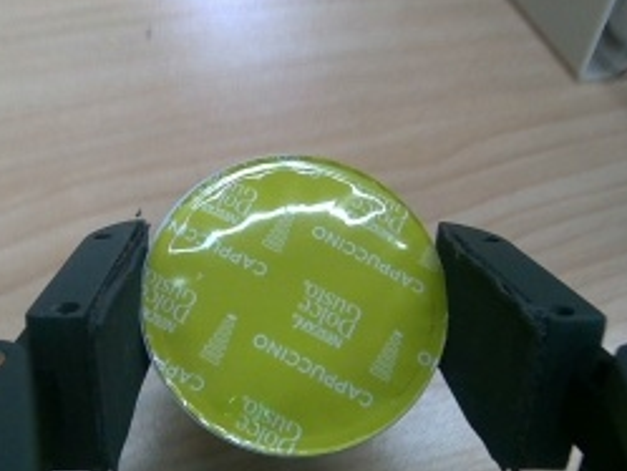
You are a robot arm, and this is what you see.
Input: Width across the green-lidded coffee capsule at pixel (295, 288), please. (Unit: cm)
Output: Maybe 5 centimetres.
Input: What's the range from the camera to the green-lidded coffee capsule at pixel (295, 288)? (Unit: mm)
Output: It's about 86 millimetres away.
